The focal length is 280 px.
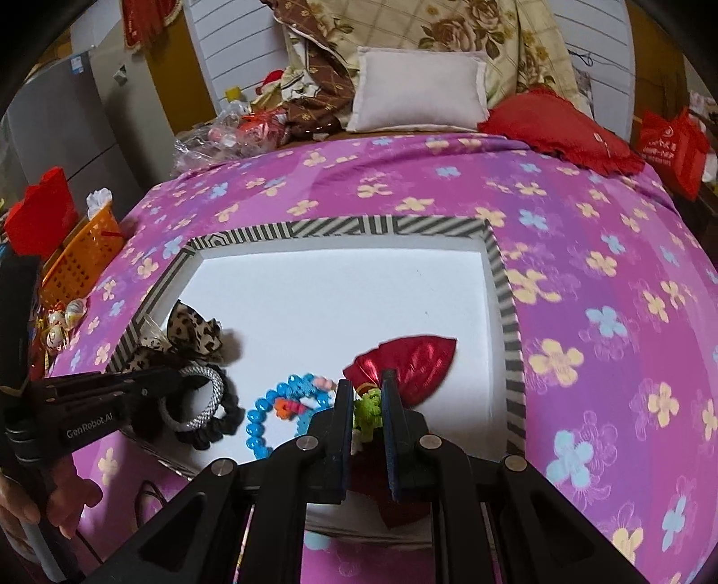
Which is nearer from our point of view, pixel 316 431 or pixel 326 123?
pixel 316 431

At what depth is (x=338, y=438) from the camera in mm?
81

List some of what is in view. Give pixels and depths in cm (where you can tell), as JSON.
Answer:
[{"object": "white pillow", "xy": [421, 90], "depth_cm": 56.0}, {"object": "orange basket", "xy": [80, 264]}, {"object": "red cushion", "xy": [560, 130], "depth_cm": 35.7}, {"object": "black scrunchie", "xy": [224, 424], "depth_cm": 15.8}]

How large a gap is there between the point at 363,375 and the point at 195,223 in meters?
0.427

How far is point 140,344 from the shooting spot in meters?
0.200

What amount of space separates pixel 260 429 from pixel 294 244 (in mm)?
177

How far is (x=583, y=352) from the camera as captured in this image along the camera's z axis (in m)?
0.153

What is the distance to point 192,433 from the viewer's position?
0.153 m

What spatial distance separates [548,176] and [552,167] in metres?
0.054

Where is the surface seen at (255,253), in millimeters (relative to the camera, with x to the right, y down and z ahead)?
(-116, -72, 280)

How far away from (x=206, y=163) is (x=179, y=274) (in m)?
0.648

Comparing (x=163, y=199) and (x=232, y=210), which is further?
(x=163, y=199)

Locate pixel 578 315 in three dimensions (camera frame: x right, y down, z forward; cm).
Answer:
(17.4, -0.4, 17.2)

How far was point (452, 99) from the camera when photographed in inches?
21.45

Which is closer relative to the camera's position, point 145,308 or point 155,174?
point 145,308

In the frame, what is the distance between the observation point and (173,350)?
193 mm

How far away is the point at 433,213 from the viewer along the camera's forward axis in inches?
11.04

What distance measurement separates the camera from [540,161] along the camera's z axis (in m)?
0.355
